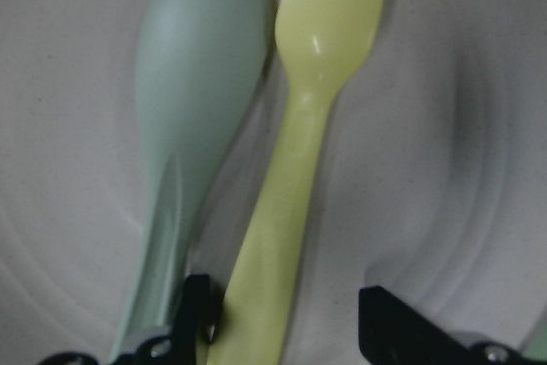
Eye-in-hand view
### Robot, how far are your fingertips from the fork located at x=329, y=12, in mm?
98 mm.

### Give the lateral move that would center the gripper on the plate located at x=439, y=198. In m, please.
0.046 m right.

